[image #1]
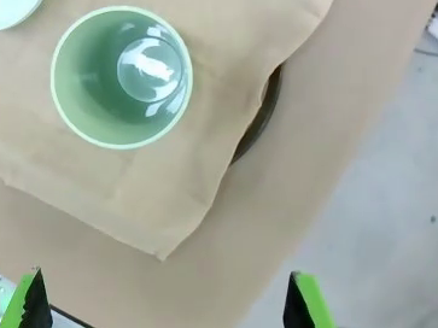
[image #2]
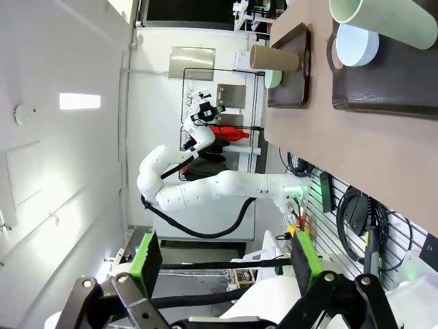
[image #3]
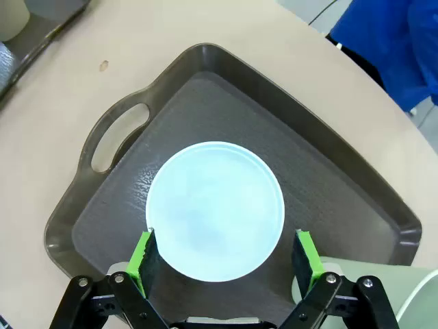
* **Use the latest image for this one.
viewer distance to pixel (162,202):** 18.9 cm.
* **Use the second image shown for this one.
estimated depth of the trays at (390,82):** 35.1 cm.
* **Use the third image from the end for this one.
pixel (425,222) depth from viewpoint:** 143.4 cm.
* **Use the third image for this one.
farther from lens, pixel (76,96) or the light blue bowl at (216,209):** Pixel (76,96).
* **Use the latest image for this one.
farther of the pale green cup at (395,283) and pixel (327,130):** Pixel (327,130).
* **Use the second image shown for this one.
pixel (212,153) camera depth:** 419.8 cm.
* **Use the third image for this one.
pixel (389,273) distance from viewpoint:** 13.2 cm.
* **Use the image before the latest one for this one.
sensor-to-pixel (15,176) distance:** 149.9 cm.
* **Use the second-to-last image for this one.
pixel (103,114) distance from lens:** 324.8 cm.
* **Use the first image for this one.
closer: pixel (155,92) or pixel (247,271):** Pixel (155,92).
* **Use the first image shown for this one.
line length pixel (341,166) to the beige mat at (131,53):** 24.0 cm.
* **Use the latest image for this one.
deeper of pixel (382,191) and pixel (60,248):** Pixel (382,191).
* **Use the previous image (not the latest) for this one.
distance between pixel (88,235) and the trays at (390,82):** 338.6 cm.
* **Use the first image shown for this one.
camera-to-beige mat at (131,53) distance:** 39.8 cm.
